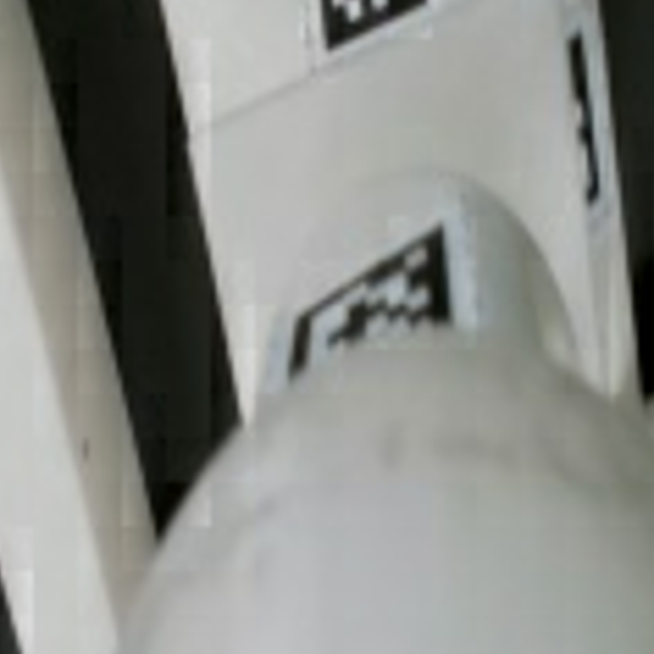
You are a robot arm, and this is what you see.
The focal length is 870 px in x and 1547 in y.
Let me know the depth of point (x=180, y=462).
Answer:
~20.9 centimetres.
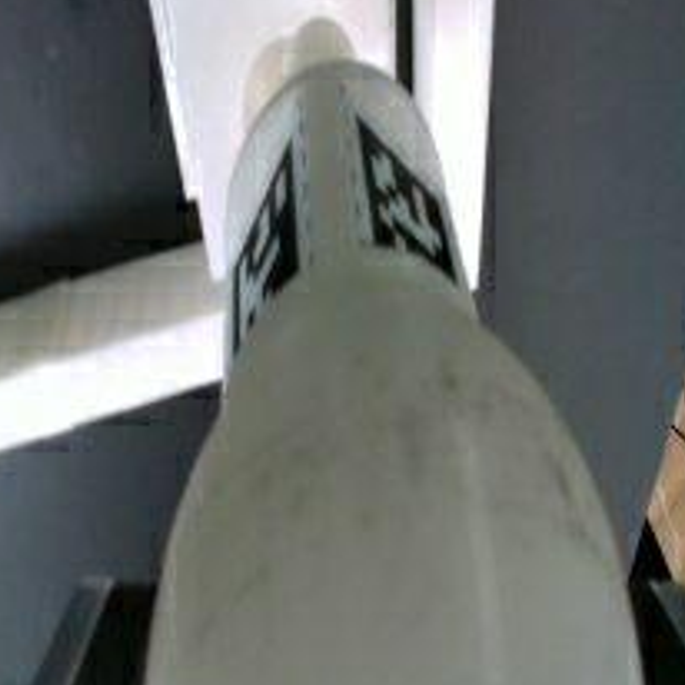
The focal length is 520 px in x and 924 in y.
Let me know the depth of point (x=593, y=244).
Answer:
~26.5 centimetres.
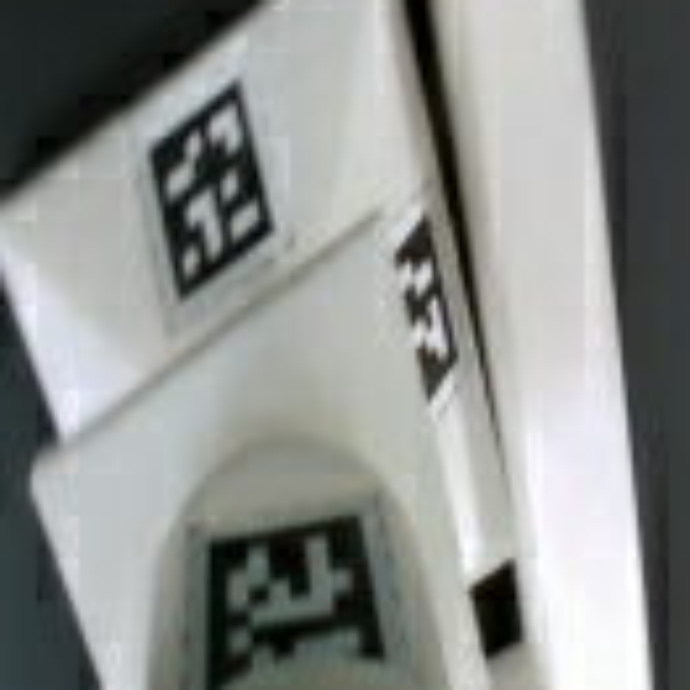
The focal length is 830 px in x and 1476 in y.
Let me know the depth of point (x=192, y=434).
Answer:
~12.9 centimetres.
